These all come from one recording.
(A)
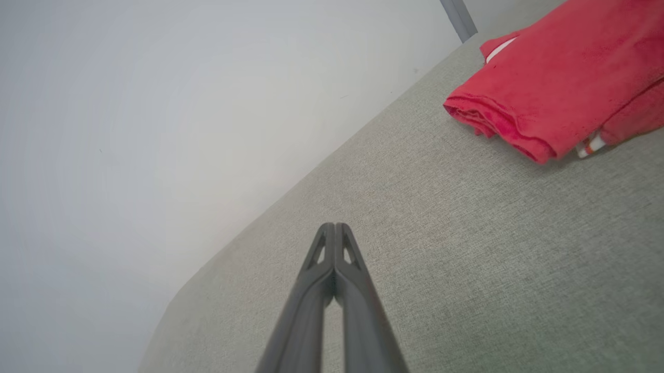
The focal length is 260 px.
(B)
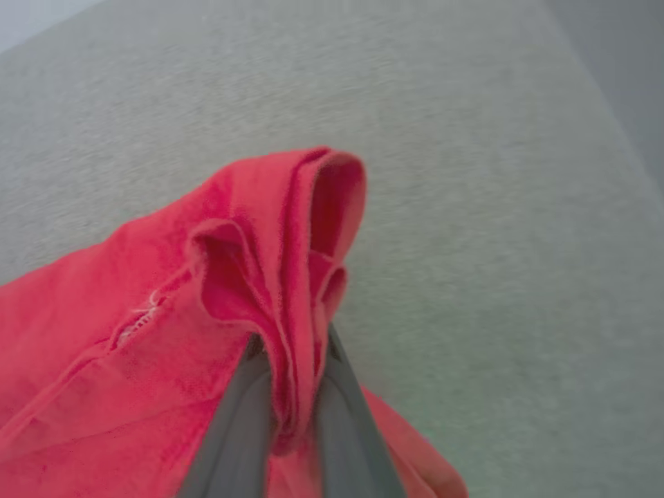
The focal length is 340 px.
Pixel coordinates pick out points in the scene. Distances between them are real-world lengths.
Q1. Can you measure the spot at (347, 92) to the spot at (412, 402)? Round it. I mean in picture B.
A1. 7 inches

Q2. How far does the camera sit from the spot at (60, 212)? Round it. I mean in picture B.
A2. 8 inches

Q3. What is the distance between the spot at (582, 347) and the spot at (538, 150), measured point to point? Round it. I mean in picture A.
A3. 4 inches

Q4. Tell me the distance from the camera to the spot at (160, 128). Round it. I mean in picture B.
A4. 8 inches

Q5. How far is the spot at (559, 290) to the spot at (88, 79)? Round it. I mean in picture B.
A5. 13 inches

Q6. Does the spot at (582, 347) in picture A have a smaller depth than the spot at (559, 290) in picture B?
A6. yes

